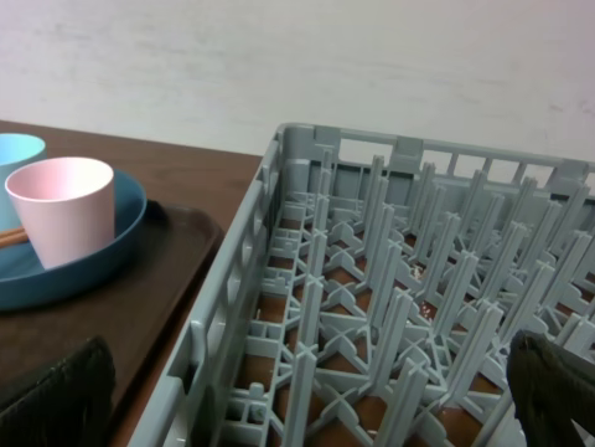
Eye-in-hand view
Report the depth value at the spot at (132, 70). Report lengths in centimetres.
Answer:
About 57.3 cm.
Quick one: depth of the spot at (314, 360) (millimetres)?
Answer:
About 193 mm.
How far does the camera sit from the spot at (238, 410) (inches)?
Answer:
About 9.7 in.
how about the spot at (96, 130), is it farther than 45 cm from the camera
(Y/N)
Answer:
Y.
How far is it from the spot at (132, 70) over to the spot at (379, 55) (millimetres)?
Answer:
About 348 mm.
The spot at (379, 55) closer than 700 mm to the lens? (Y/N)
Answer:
Y.
